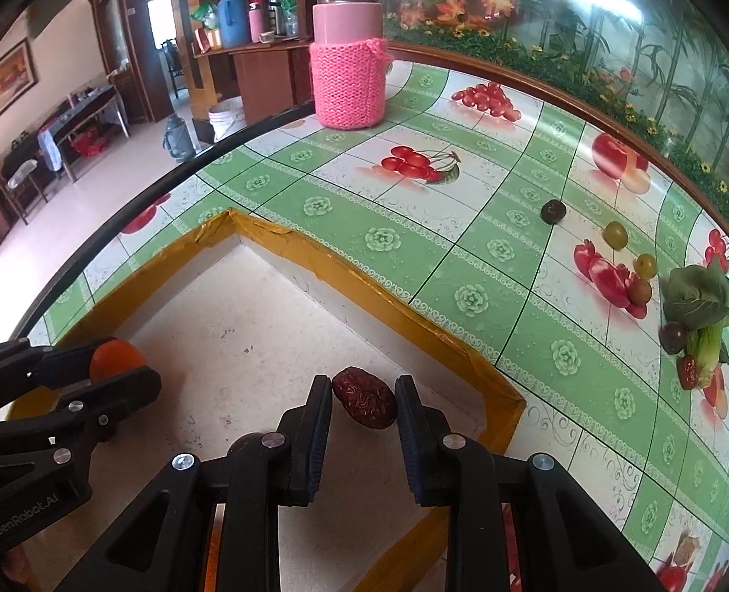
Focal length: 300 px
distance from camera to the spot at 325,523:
10 centimetres
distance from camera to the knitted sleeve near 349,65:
22 centimetres
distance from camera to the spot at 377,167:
24 centimetres
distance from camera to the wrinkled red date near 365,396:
11 centimetres
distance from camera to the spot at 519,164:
26 centimetres
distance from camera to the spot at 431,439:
8 centimetres
